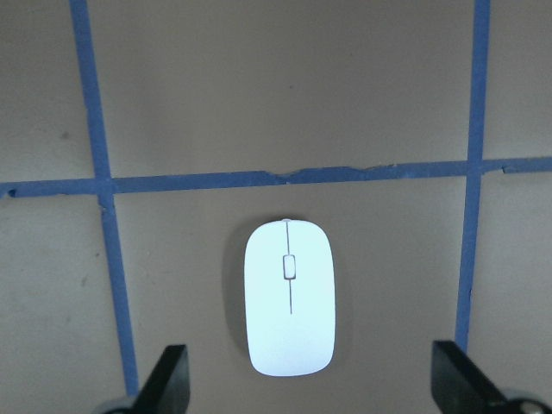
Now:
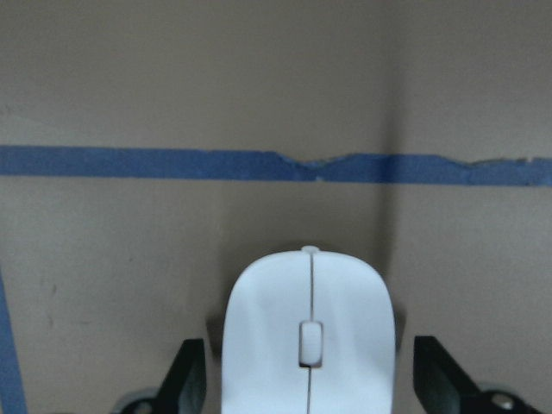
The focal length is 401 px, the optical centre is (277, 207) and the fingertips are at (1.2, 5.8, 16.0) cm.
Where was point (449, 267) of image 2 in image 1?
[359, 226]
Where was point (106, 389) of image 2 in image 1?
[179, 312]
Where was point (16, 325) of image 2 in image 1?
[128, 279]
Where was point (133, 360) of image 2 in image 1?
[193, 291]
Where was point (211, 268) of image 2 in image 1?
[234, 234]
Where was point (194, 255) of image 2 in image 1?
[225, 228]
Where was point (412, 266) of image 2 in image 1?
[340, 226]
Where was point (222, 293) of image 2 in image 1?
[241, 247]
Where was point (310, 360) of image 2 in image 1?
[290, 275]
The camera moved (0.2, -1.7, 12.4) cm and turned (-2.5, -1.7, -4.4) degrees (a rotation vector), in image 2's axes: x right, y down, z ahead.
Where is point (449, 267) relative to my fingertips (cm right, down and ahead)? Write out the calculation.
Same point in image 1: (359, 226)
Lens distortion: small
With the camera's turn undone = (359, 226) rotated by (2.5, 1.7, 4.4) degrees = (370, 215)
Disparity in x = 370 - 449 = -79 px
Pixels from centre = 370 - 277 = 93 px
Depth = (focal length * move right - pixels from centre * move ahead) / disparity = (401 * 0.2 - 93 * 12.4) / (-79) = (80.2 - 1153.2) / (-79) = -1073 / (-79) = 13.6 cm
Right of the camera = (x - centre x) * depth / focal length = (449 - 277) * 13.6 / 401 = 5.8 cm
Down from the camera = (y - centre y) * depth / focal length = (267 - 207) * 13.6 / 401 = 2.0 cm
Offset = (right, down, depth) - fingertips = (5.8, 2.0, 13.6) - (1.2, 5.8, 16.0) = (4.6, -3.8, -2.4) cm
Would closing now pinch that exact spot? no
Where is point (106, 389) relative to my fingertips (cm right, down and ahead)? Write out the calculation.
Same point in image 1: (179, 312)
Lens distortion: small
With the camera's turn undone = (179, 312) rotated by (2.5, 1.7, 4.4) degrees = (185, 286)
Disparity in y = 286 - 389 = -103 px
Pixels from centre = 286 - 207 = 79 px
Depth = (focal length * move down - pixels from centre * move ahead) / disparity = (401 * (-1.7) - 79 * 12.4) / (-103) = (-681.7 - 979.6) / (-103) = -1661.3 / (-103) = 16.1 cm
Right of the camera = (x - centre x) * depth / focal length = (106 - 277) * 16.1 / 401 = -6.9 cm
Down from the camera = (y - centre y) * depth / focal length = (389 - 207) * 16.1 / 401 = 7.3 cm
Offset = (right, down, depth) - fingertips = (-6.9, 7.3, 16.1) - (1.2, 5.8, 16.0) = (-8.1, 1.5, 0.1) cm
Would closing now pinch that exact spot? no
